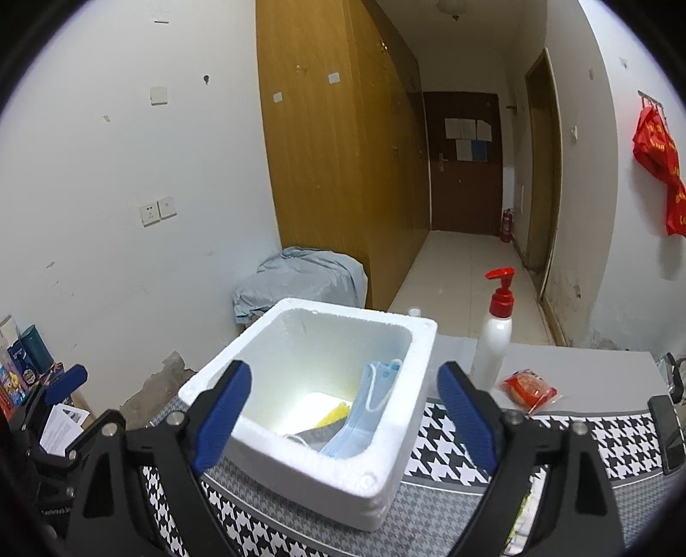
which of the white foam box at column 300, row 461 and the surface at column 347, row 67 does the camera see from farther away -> surface at column 347, row 67
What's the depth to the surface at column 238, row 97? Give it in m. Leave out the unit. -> 1.049
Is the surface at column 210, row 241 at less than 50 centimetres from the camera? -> no
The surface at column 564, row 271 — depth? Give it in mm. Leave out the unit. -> 1267
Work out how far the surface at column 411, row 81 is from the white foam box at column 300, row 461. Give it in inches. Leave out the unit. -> 125.5
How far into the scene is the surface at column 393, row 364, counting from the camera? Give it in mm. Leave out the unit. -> 235
